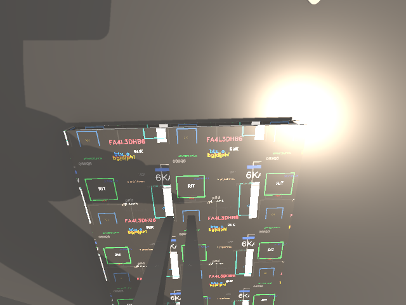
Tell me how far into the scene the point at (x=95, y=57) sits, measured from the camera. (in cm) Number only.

12.0

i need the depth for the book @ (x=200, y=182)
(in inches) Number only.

5.5

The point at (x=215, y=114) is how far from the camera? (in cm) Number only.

13.3

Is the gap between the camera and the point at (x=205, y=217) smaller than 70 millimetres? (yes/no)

No

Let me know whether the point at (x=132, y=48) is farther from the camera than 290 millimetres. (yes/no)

No

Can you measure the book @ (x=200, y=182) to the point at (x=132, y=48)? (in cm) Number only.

9.1

